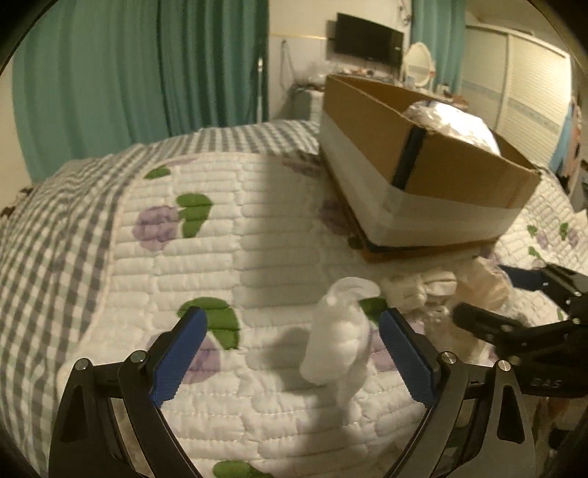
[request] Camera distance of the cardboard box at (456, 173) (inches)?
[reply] Maybe 4.1 inches.
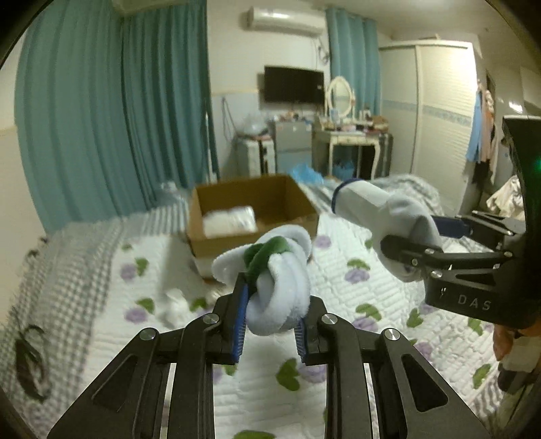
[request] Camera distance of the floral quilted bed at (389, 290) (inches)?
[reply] Maybe 13.1 inches.
